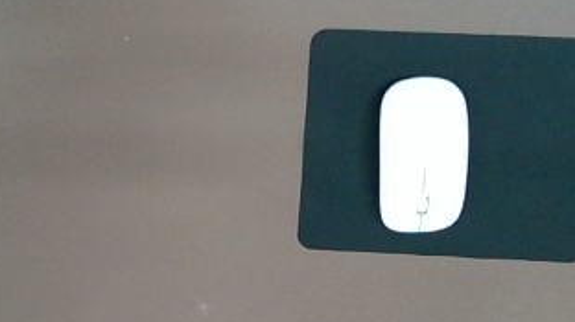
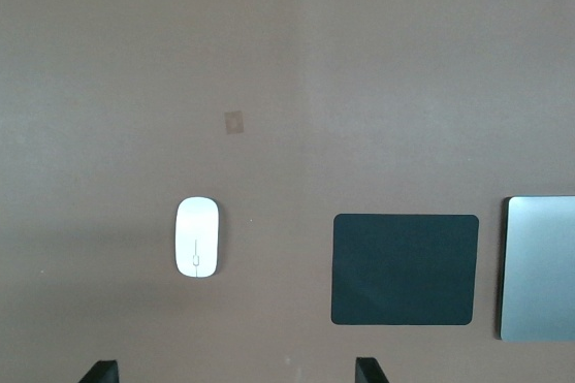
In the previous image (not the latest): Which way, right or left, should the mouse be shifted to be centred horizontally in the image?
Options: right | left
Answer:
left
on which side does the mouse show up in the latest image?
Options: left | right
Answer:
left
